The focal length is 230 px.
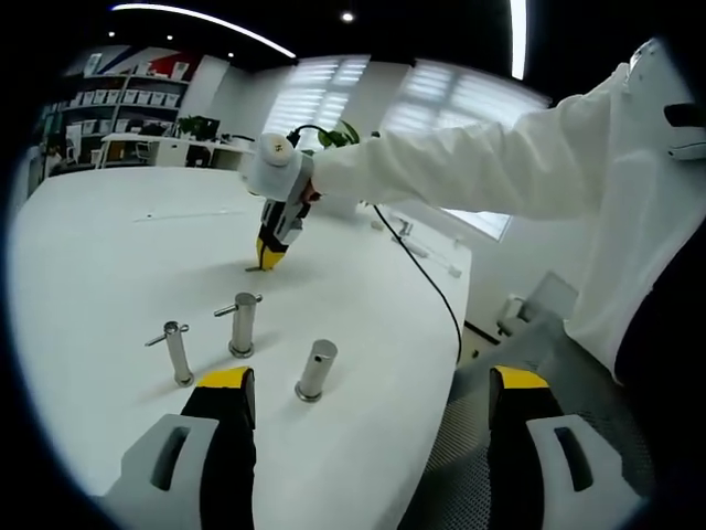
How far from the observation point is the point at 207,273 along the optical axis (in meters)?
0.27

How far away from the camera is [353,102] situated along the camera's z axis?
250.4cm

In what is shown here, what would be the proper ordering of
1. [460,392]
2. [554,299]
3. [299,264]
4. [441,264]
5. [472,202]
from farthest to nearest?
[554,299], [441,264], [299,264], [460,392], [472,202]

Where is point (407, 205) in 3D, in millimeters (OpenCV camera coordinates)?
(426, -676, 2408)

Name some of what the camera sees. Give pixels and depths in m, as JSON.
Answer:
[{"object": "leafy plant", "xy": [340, 135], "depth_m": 0.751}]

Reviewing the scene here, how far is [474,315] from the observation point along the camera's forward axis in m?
2.24

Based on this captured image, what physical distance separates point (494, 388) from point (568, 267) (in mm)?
2542

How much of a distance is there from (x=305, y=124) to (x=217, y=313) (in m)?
3.71

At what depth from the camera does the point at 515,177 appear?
0.680 ft

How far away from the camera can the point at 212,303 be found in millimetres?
233

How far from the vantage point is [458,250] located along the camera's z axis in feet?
4.68

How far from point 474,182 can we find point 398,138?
0.10m

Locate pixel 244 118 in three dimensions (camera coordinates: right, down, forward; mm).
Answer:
(-2574, -3143, 3627)

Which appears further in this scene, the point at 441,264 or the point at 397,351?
the point at 441,264

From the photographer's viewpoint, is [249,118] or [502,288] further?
[249,118]

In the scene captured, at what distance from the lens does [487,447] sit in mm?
167

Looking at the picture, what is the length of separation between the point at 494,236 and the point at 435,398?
7.326ft

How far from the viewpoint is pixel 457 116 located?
2.00 metres
